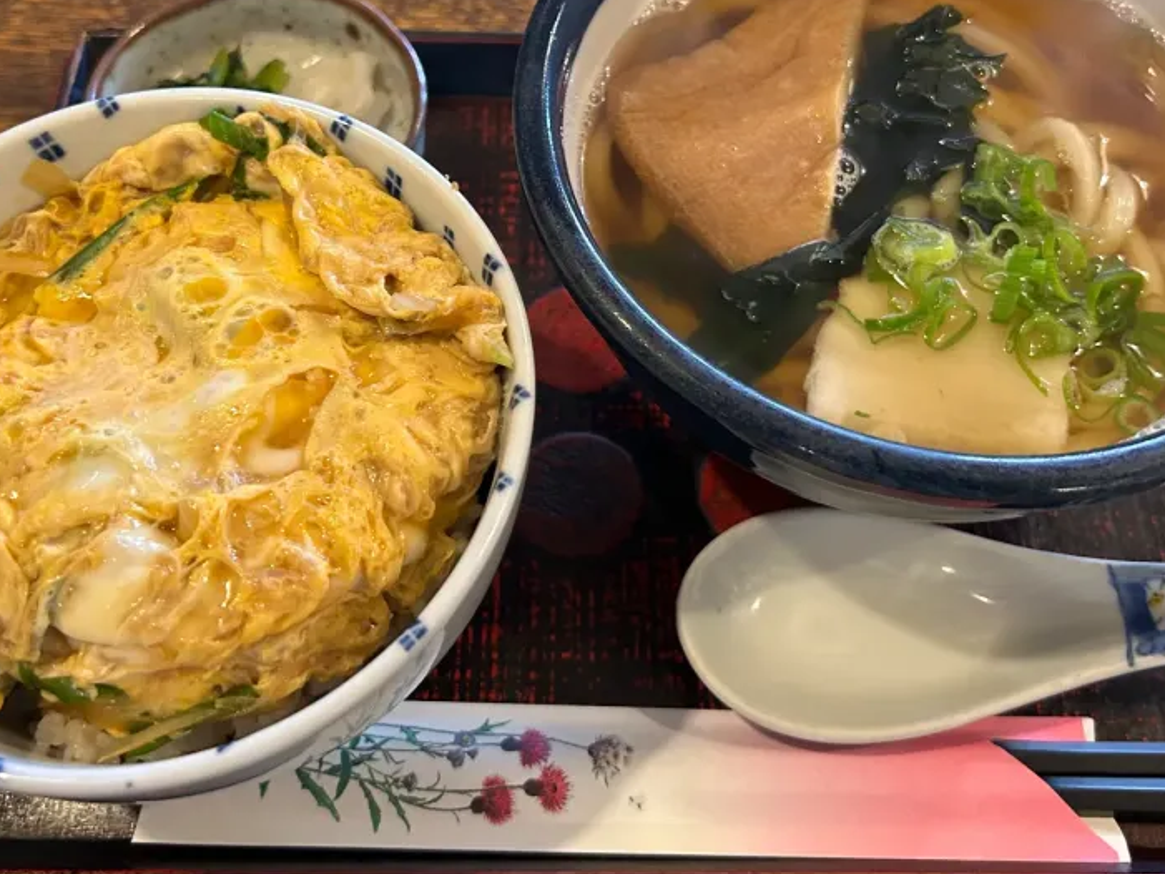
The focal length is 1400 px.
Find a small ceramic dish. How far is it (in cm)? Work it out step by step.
Location: (286, 34)
Edge pixels: (127, 34), (419, 67)
Apparent span = sqrt((419 - 127)^2 + (67 - 34)^2) = 294 px
Physical span: about 7.3 cm
Depth = focal length * physical span / apparent span = 1400 * 7.3 / 294 = 34.8 cm
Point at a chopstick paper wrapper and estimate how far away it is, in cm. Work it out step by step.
Location: (647, 790)
Edge pixels: (148, 803), (1119, 836)
Apparent span = sqrt((1119 - 148)^2 + (836 - 803)^2) = 972 px
Physical span: about 18.0 cm
Depth = focal length * physical span / apparent span = 1400 * 18.0 / 972 = 25.9 cm
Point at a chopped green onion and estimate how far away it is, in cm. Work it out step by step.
Location: (118, 230)
Edge pixels: (50, 279), (198, 180)
Apparent span = sqrt((198 - 50)^2 + (279 - 180)^2) = 178 px
Physical span: about 3.4 cm
Depth = focal length * physical span / apparent span = 1400 * 3.4 / 178 = 26.7 cm
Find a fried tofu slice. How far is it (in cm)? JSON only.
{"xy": [750, 118], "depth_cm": 30.3}
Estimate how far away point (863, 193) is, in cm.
30.3
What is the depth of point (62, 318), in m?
0.260
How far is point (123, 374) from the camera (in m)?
0.246
